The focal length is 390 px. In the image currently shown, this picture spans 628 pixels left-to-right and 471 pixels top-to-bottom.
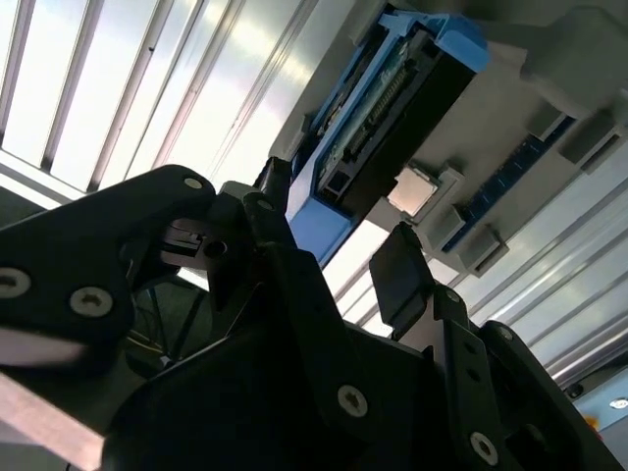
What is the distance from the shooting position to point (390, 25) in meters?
0.179

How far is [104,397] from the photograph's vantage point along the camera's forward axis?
0.059 meters

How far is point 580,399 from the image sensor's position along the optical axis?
393mm

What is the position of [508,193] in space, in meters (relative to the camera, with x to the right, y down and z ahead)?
(0.156, -0.032, 0.308)

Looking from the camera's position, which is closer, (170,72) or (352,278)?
(170,72)

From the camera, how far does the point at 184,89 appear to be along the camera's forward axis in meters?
0.288

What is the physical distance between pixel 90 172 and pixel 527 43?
0.323 metres

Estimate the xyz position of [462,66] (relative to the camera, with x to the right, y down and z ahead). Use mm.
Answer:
(49, -54, 126)

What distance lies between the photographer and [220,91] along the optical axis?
28.7 centimetres

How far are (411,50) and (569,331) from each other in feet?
1.251

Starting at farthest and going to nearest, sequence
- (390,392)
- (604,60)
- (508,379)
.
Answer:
1. (604,60)
2. (508,379)
3. (390,392)

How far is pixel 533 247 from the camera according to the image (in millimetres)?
342

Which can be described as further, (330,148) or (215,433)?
(330,148)

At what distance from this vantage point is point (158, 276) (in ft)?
0.307

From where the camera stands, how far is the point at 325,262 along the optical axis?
16.4 cm

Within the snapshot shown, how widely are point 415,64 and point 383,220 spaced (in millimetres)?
204

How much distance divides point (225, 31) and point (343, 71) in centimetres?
8.6

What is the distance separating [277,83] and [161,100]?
0.090 metres

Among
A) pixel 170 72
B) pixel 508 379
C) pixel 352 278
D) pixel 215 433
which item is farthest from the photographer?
pixel 352 278

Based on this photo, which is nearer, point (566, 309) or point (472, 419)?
point (472, 419)

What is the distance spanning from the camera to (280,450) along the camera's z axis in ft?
0.197

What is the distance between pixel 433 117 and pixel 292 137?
0.167 m

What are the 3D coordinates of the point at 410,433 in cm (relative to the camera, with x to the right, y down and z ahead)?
(1.9, 3.8, 7.3)
